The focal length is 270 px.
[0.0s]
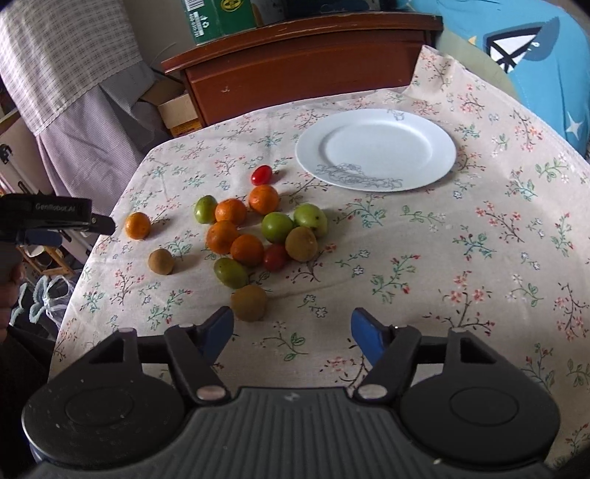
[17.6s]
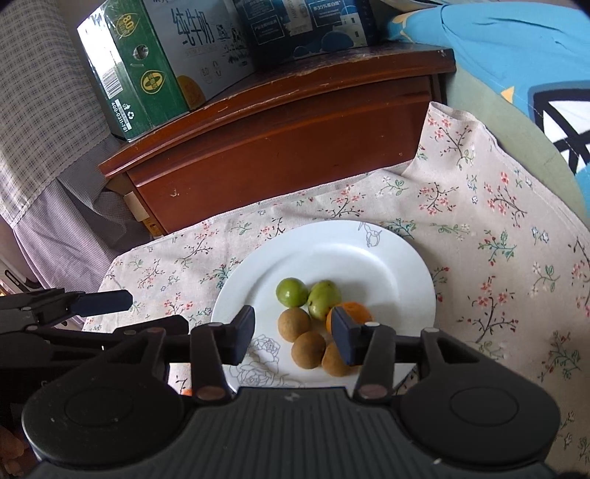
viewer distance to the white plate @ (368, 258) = 26.1 centimetres
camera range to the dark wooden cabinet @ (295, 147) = 32.8 centimetres
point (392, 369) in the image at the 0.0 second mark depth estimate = 6.6 centimetres
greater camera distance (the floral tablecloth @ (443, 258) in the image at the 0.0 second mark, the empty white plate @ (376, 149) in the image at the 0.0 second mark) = the empty white plate
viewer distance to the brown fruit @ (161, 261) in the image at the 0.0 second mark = 25.2 centimetres
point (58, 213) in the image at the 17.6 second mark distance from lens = 43.9 centimetres
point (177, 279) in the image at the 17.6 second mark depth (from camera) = 34.5 centimetres
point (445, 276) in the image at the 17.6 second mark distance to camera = 22.4 centimetres
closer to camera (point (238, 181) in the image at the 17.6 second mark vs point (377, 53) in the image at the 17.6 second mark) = point (377, 53) in the image at the 17.6 second mark
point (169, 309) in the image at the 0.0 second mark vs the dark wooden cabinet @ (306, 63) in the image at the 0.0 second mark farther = the dark wooden cabinet @ (306, 63) in the image at the 0.0 second mark
